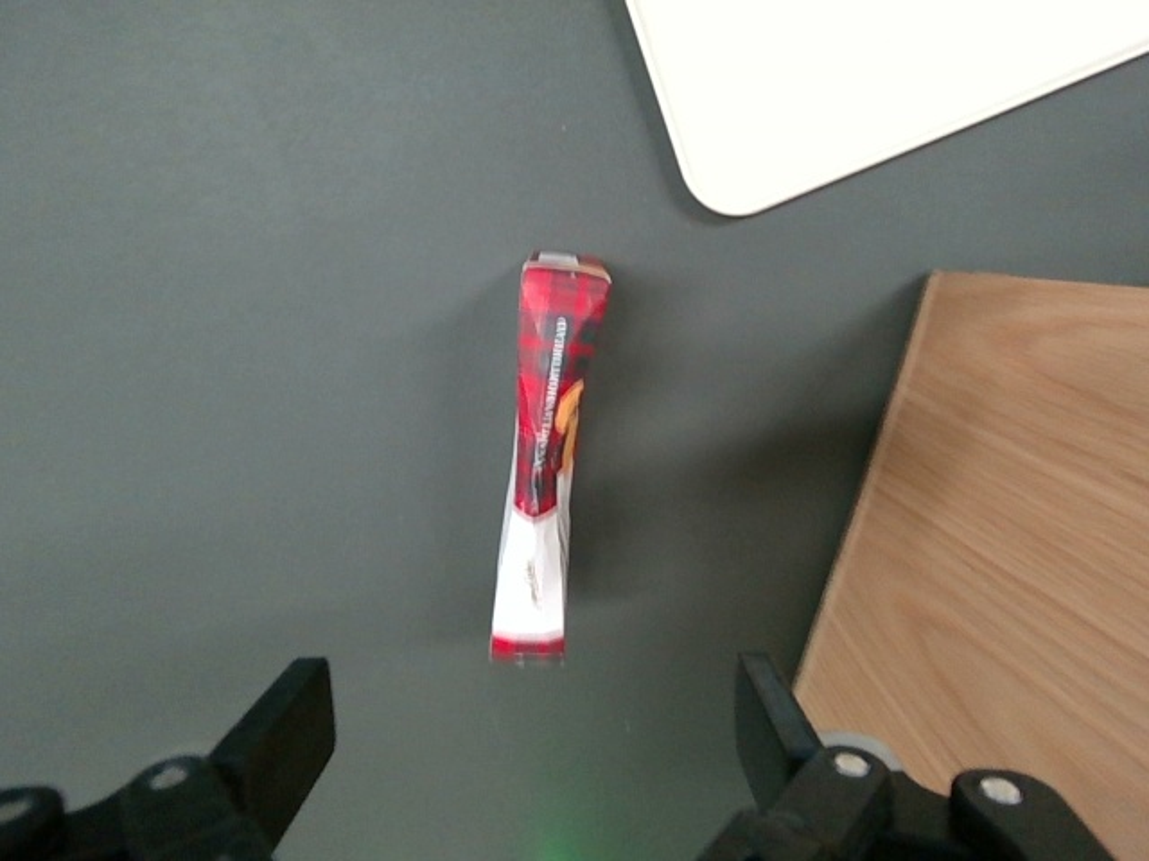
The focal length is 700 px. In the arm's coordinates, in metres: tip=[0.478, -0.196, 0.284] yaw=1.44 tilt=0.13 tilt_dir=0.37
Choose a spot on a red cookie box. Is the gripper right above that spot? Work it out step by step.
Red cookie box: pixel (546, 479)
Spot straight below the gripper: (528, 449)
Offset right in the image ~ 0.008 m
Offset up in the image ~ -0.016 m
Image right, in the arm's axes = (cos(yaw), sin(yaw)) = (cos(1.44), sin(1.44)) = (0.130, 0.991)
Image up, in the arm's axes = (-sin(yaw), cos(yaw)) = (-0.991, 0.130)
Move = offset right * image right + offset up * image up = 0.008 * (0.130, 0.991) + (-0.016) * (-0.991, 0.130) = (0.017, 0.006) m
Target = tip + move = (0.478, -0.196) + (0.017, 0.006) = (0.495, -0.190) m
Length of the move = sqrt(0.017**2 + 0.006**2) = 0.018 m
Lined up (within 0.02 m)? 0.018 < 0.02, so yes
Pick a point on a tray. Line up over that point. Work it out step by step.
Tray: pixel (844, 81)
Spot straight below the gripper: (528, 449)
Offset right in the image ~ 0.180 m
Offset up in the image ~ 0.180 m
Image right, in the arm's axes = (cos(yaw), sin(yaw)) = (cos(1.44), sin(1.44)) = (0.130, 0.991)
Image up, in the arm's axes = (-sin(yaw), cos(yaw)) = (-0.991, 0.130)
Move = offset right * image right + offset up * image up = 0.180 * (0.130, 0.991) + 0.180 * (-0.991, 0.130) = (-0.155, 0.202) m
Target = tip + move = (0.478, -0.196) + (-0.155, 0.202) = (0.323, 0.006) m
Length of the move = sqrt((-0.155)**2 + 0.202**2) = 0.255 m
Lined up before moving (within 0.02 m)? 0.255 >= 0.02, so no
